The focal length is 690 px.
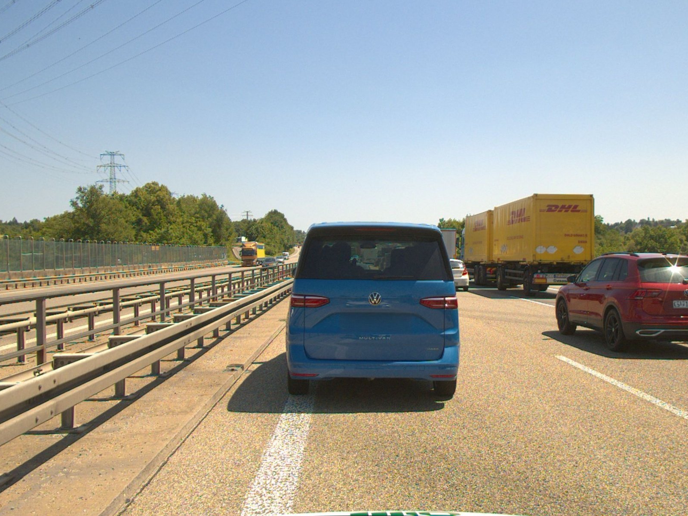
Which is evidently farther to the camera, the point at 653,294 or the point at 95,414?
the point at 653,294

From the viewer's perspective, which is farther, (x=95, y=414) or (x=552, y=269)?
(x=552, y=269)

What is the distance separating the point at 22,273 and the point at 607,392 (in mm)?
51947

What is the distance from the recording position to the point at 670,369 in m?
9.73

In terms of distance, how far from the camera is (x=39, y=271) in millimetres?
55214

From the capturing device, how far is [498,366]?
986cm

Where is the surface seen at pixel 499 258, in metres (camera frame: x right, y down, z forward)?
(7.73, 0.00, 34.32)

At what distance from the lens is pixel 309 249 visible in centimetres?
727

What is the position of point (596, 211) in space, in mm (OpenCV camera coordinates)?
(10343, -1803, 28117)

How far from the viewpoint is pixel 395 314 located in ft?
23.4

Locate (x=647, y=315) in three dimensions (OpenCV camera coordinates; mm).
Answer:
(4832, 871, 10897)

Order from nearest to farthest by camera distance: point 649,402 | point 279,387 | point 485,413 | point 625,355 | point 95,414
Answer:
point 95,414 → point 485,413 → point 649,402 → point 279,387 → point 625,355

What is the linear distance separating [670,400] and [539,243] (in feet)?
69.7

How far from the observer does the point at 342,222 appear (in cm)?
744

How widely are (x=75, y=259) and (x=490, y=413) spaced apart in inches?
2409

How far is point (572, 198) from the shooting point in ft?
92.2

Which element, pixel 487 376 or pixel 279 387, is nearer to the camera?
pixel 279 387

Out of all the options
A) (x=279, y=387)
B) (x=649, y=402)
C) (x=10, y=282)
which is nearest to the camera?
(x=649, y=402)

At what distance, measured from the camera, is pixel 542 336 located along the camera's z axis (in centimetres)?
1378

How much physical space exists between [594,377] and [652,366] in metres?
1.67

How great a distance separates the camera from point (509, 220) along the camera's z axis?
106 ft

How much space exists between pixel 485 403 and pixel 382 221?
215 centimetres

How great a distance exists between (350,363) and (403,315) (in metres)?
0.71
